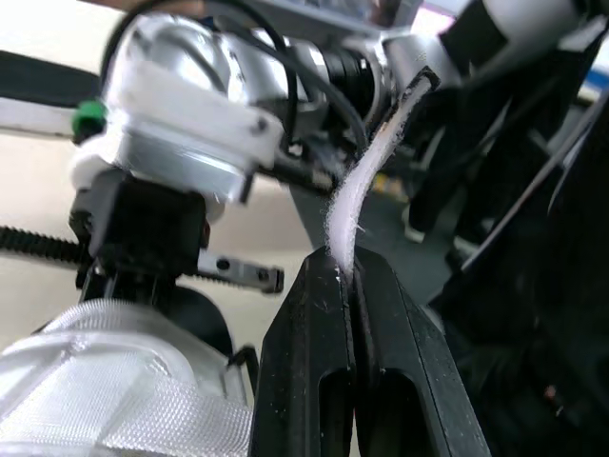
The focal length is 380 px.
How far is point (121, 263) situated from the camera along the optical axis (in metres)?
0.128

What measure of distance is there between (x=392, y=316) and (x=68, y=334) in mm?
103

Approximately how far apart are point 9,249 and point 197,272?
76 mm

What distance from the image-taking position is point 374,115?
269 millimetres

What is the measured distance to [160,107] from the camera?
96 millimetres

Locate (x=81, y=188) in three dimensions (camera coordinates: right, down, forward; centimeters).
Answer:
(-9.3, -1.6, 15.3)

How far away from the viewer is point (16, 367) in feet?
0.343

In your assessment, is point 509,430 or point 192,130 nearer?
point 192,130

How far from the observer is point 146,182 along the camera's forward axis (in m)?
0.139

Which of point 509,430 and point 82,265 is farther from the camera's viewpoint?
point 509,430

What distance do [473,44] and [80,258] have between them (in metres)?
0.275

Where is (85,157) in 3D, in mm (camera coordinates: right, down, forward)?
(-88, -28, 147)

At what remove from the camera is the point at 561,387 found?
253 millimetres

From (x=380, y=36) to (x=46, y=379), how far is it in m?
0.277

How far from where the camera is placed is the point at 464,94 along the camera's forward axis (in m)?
0.277

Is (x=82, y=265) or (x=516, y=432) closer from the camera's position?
(x=82, y=265)

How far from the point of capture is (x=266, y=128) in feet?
0.347
